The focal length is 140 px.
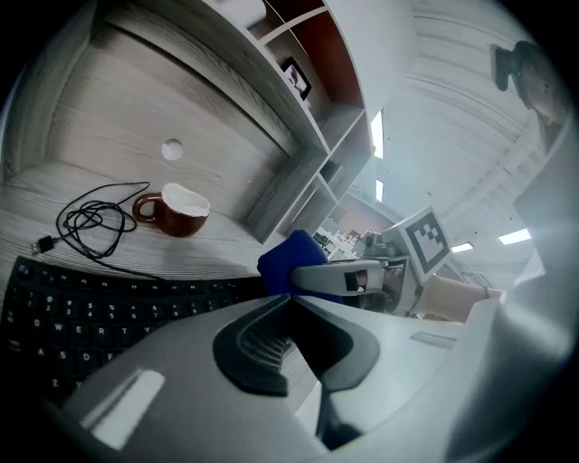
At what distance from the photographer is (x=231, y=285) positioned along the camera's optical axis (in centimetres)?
17.1

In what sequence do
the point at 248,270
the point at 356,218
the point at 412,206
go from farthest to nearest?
the point at 356,218 → the point at 412,206 → the point at 248,270

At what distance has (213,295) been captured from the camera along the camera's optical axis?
0.141 metres

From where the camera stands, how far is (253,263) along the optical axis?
1.006 ft

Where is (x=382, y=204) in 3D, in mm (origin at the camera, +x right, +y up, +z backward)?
(3408, 937, -4400)

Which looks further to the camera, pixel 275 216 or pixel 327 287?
pixel 275 216

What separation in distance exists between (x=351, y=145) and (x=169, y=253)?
0.738 metres

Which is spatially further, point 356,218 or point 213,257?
point 356,218

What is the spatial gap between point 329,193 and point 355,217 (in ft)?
16.651

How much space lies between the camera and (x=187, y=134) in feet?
0.740

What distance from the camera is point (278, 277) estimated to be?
156mm

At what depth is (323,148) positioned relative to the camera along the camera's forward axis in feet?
1.111

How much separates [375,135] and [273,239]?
2383 mm

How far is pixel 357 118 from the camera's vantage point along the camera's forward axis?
324 mm

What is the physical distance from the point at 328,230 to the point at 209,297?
9.412 feet

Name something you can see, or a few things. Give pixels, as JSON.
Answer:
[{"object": "black plastic keyboard", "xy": [72, 316]}]

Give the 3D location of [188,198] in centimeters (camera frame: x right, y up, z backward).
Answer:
(-20.2, 6.4, -23.4)

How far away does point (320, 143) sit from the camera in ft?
1.044
